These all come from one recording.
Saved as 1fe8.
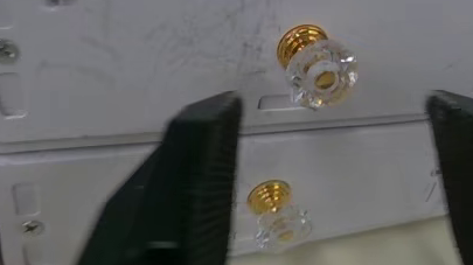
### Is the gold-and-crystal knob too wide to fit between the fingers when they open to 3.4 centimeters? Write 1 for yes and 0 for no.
0

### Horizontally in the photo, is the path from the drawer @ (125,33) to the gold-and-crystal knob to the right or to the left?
right

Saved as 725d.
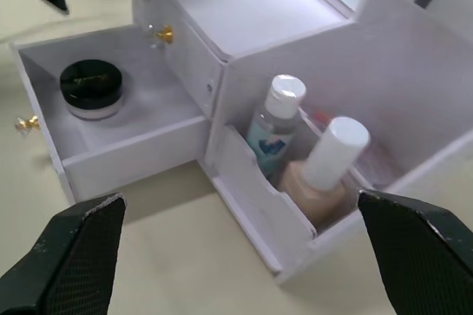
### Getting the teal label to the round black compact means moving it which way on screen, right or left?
left

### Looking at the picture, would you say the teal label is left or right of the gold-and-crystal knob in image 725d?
right

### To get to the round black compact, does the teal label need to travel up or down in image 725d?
up

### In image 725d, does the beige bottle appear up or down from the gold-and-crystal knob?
down

